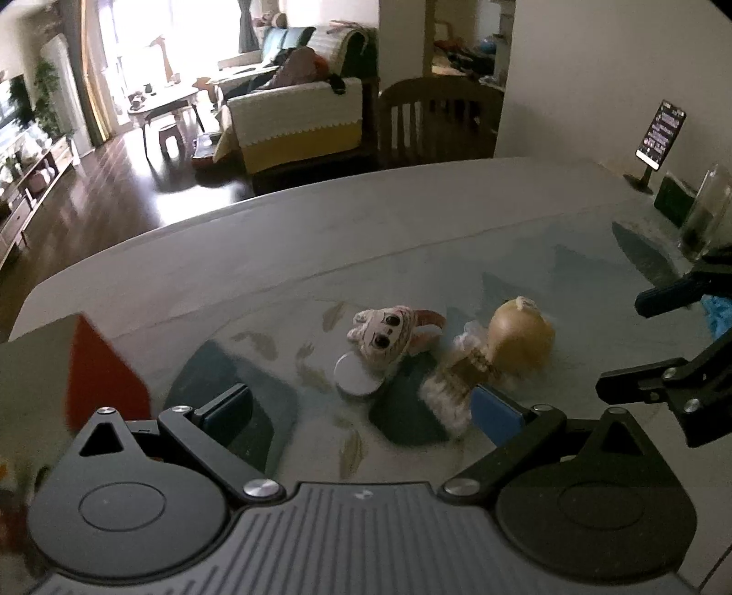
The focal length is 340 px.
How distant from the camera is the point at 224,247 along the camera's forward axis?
1.267ft

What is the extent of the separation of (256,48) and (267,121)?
3.13 meters

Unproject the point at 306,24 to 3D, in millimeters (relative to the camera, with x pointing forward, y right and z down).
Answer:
(2371, -530, -2612)

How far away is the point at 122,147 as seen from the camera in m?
2.87

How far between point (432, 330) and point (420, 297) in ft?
0.21

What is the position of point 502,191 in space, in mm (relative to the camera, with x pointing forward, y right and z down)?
(471, 211, -172)

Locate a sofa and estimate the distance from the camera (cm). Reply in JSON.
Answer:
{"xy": [298, 124], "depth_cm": 158.6}

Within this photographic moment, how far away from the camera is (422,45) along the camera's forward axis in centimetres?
157.6

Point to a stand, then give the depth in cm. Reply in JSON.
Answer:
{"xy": [643, 182], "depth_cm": 54.0}

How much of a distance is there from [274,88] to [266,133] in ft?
1.16

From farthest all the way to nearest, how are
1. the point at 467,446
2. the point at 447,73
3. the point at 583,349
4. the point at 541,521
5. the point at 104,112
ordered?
the point at 104,112 > the point at 447,73 > the point at 583,349 > the point at 467,446 > the point at 541,521

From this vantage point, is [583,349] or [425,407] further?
[583,349]

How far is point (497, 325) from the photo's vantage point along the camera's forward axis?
254 millimetres

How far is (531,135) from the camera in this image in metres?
0.91

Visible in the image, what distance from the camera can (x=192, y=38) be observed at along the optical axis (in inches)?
113.10

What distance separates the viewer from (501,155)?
1.09 meters

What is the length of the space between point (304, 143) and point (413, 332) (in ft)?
5.60

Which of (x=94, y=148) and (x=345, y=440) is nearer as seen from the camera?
(x=345, y=440)

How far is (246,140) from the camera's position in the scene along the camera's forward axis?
60.68 inches
